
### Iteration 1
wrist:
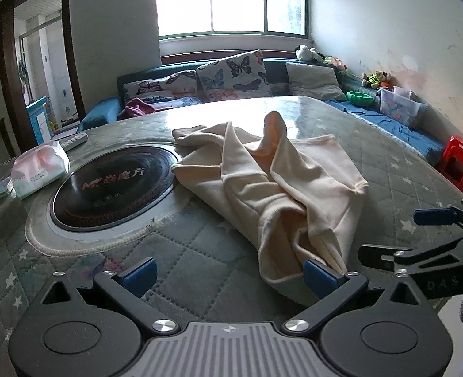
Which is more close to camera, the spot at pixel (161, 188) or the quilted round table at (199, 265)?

I'd say the quilted round table at (199, 265).


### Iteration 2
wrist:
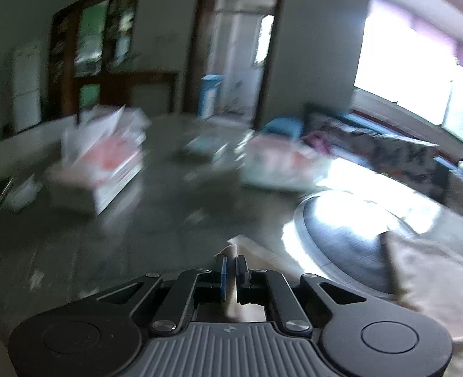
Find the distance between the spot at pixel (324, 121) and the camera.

Depth: 166.1 centimeters.

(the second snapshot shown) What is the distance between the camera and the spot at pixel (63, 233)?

Its depth is about 19.9 centimeters.

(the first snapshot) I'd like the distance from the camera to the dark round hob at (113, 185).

Close to 31.4 centimeters.


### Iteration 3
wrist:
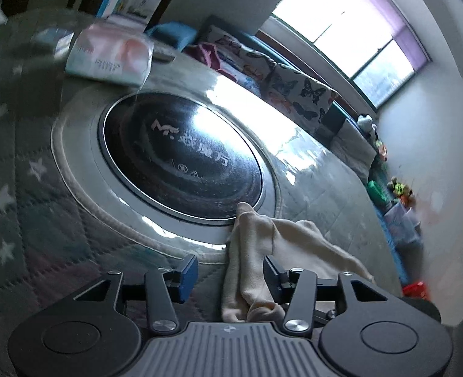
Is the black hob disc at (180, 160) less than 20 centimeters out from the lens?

no

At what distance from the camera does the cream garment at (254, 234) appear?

21.3 centimeters, roughly.


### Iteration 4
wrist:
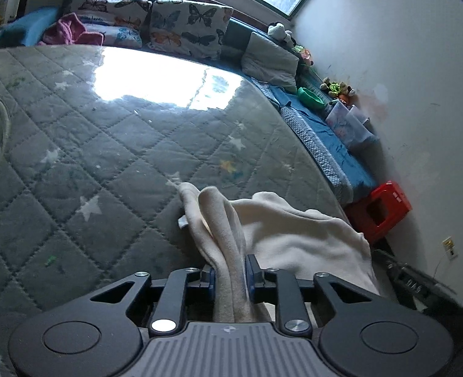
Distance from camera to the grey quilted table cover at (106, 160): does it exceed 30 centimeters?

no

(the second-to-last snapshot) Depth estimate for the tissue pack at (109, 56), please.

The depth is 21.9 centimeters.


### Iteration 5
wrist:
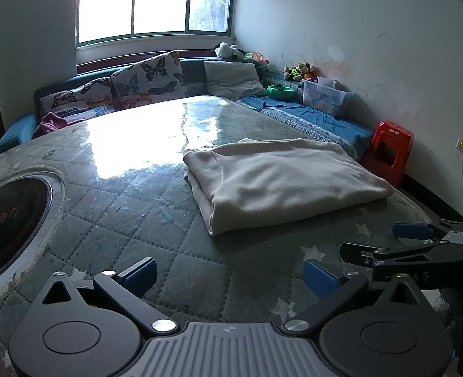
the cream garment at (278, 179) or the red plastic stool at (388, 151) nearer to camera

The cream garment sits closer.

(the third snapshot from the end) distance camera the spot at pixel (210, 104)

The camera is 37.7 centimeters from the spot at pixel (210, 104).

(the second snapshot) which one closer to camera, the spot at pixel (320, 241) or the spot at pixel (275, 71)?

The spot at pixel (320, 241) is closer.

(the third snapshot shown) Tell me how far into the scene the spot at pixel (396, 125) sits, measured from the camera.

Its depth is about 232.6 centimeters.

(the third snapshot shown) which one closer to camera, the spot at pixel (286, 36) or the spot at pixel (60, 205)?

the spot at pixel (60, 205)

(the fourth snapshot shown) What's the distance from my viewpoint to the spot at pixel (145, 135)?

Looks like 24.2 centimeters.

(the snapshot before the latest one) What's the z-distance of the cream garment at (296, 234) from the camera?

Maybe 21.9 centimeters.

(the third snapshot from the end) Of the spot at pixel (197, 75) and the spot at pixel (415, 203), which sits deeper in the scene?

The spot at pixel (415, 203) is more distant.

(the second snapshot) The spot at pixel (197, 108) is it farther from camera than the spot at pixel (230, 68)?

no

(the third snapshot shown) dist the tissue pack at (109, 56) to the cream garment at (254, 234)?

About 27.2 centimeters, straight-line.

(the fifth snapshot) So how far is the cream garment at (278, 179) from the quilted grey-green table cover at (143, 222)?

Roughly 16.0 centimeters in a straight line.

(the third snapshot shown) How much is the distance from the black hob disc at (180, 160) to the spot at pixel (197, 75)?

27.5 centimeters

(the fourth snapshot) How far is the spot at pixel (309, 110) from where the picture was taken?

The depth is 179.2 centimeters.

